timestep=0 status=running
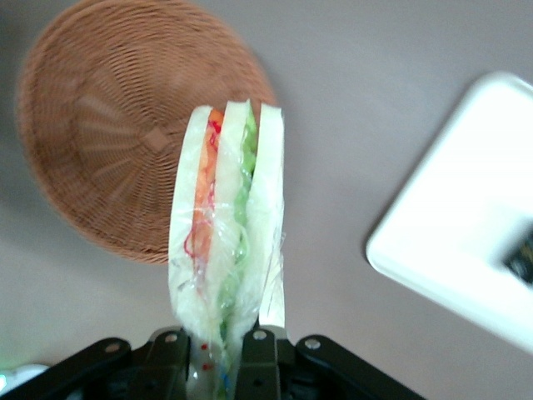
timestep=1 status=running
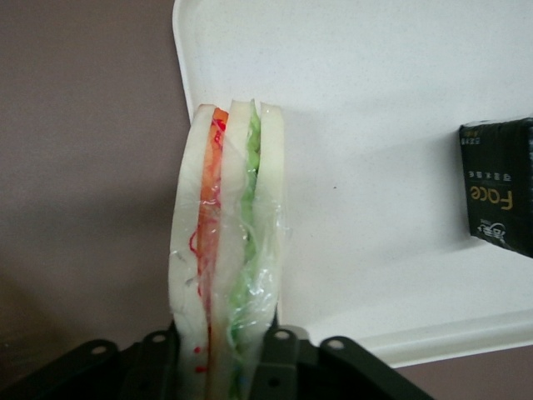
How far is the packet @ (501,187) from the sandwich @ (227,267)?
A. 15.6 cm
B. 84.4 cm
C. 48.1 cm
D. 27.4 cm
A
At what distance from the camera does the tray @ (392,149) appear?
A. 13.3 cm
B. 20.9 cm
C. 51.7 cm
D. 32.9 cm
B
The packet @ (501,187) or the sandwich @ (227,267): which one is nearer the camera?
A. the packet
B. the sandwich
B
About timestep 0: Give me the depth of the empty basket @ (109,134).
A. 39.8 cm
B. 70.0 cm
A
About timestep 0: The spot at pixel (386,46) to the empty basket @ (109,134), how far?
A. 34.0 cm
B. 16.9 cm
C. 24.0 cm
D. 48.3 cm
A
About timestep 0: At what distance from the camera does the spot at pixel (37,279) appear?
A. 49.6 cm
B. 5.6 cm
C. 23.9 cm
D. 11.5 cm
A
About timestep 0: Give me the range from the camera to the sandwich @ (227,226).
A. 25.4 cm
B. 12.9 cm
B
